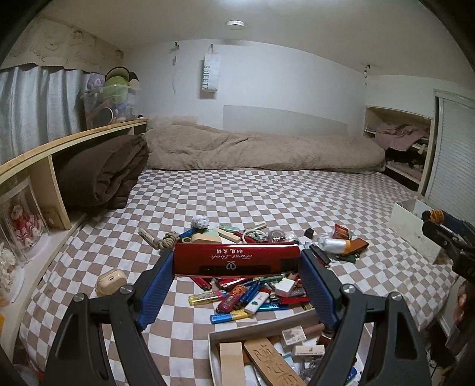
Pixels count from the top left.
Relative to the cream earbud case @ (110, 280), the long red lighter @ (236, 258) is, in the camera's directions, 25.2 centimetres right, 12.5 centimetres up and 18.3 centimetres back.
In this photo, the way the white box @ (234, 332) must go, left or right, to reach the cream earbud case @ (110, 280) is left.
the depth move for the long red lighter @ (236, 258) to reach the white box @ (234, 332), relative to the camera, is farther
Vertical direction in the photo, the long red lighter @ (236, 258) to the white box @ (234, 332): down.
